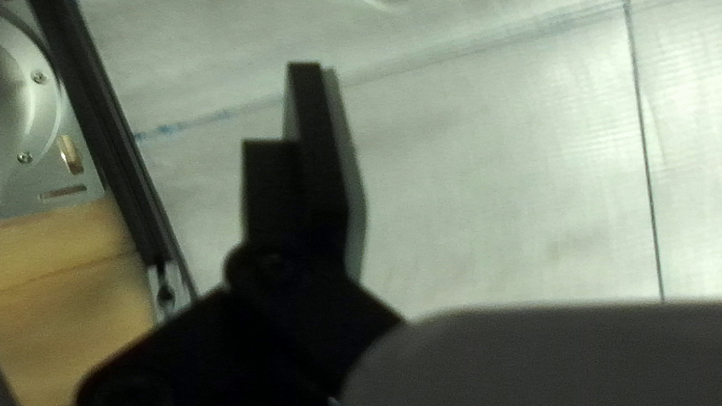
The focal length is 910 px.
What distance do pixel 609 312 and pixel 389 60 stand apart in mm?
456

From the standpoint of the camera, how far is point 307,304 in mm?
102

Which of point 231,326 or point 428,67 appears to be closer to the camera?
point 231,326

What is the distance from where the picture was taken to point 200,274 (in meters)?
0.60

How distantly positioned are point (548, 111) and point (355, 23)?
132 mm

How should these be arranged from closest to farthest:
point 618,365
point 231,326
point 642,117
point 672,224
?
point 618,365
point 231,326
point 642,117
point 672,224

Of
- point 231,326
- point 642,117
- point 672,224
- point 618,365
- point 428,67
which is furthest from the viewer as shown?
point 672,224

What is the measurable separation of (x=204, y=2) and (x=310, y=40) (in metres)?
0.07

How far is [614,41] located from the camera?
54.5 cm

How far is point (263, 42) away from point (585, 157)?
0.703ft

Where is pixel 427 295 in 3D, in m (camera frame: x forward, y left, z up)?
(0.631, -0.042, -0.060)

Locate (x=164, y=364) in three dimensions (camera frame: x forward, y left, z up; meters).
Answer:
(0.100, 0.022, -0.018)

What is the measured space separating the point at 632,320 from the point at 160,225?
50.4 cm

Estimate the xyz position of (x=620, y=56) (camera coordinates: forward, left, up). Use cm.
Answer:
(55.1, -14.9, 8.6)

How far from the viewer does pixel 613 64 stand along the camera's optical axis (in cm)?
55.4

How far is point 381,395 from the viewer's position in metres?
0.08

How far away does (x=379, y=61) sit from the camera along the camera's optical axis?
53.3cm

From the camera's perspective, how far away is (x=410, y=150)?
1.863 ft

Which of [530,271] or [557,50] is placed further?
[530,271]

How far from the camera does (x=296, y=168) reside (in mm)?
121

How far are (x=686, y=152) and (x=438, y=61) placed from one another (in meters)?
0.17

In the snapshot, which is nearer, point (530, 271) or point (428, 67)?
point (428, 67)

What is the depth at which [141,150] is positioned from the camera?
0.54 meters
